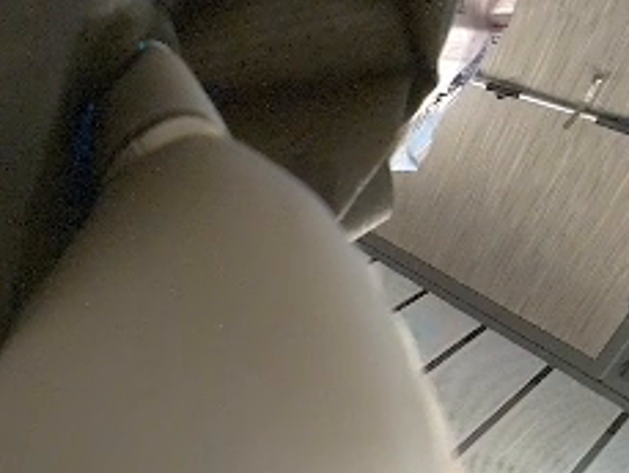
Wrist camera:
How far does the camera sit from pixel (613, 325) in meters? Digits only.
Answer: 2.10
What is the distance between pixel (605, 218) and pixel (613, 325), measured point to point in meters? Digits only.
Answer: 0.28
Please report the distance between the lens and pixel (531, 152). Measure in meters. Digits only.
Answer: 2.10
